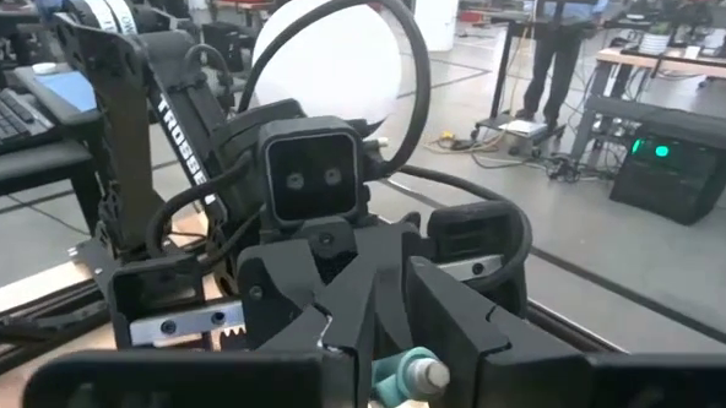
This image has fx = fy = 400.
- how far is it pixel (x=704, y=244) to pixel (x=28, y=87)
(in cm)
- distance from pixel (x=704, y=244) to pixel (x=28, y=87) is roughly 310.7 cm
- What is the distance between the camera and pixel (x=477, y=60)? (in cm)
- The depth at pixel (x=477, y=60) is 479.1 cm.
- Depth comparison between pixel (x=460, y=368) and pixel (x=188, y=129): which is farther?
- Between pixel (x=460, y=368) and pixel (x=188, y=129), the object deeper in the scene is pixel (x=188, y=129).
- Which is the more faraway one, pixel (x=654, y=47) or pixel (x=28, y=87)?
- Between pixel (x=28, y=87) and pixel (x=654, y=47), the one that lies farther from the camera is pixel (x=654, y=47).
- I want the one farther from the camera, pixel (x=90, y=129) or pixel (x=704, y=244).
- Depth comparison of pixel (x=90, y=129) and pixel (x=704, y=244): the farther is pixel (x=704, y=244).
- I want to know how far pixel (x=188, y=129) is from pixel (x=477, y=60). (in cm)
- The actual distance between pixel (x=188, y=129) and pixel (x=477, y=60) is close to 502.7 cm.
